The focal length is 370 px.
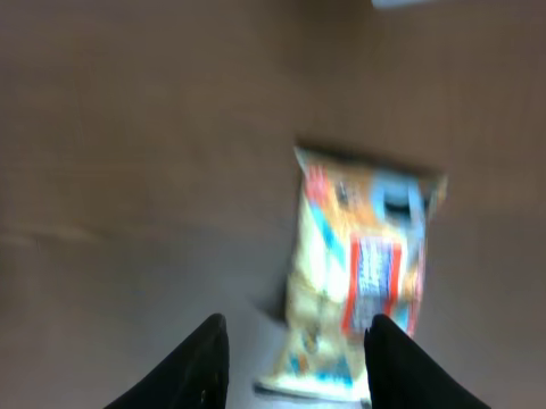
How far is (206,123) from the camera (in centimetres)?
33.6

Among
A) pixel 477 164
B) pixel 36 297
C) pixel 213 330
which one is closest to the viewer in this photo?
pixel 213 330

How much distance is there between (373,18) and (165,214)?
0.256 m

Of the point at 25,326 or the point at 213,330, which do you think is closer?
the point at 213,330

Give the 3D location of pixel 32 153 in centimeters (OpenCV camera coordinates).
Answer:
(-21.8, -4.6, 34.6)

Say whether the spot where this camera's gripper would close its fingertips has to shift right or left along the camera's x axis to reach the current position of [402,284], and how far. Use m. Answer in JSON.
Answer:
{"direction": "right", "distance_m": 0.097}

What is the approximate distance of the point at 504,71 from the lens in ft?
1.045

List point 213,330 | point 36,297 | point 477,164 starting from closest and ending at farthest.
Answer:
point 213,330, point 477,164, point 36,297

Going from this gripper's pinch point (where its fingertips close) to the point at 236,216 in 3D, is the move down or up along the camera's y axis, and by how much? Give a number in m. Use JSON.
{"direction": "up", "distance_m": 0.023}

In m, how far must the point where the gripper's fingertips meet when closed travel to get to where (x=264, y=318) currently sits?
0.261

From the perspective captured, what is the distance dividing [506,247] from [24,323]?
1.498 ft

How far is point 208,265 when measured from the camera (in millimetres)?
345

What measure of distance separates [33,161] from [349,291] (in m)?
0.305

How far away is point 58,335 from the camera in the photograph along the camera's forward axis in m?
0.356

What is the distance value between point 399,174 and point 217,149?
0.166m

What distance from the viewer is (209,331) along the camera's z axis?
8.7 cm

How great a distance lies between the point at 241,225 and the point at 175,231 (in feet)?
0.199

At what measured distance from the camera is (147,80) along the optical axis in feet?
1.101

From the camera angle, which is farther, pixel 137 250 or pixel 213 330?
pixel 137 250

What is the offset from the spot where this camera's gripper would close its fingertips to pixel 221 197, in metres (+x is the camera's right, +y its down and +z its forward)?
(-0.051, -0.041, 0.244)

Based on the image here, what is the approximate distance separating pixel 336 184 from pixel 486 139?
0.499 ft

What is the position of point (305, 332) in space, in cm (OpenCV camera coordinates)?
(2.6, 10.2, 29.2)

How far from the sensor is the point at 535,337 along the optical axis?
13.14 inches

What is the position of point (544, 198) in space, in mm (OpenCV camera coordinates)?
(250, -6, 324)

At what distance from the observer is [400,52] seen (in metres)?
0.322

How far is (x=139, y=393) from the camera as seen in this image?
62 millimetres

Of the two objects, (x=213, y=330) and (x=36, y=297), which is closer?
(x=213, y=330)
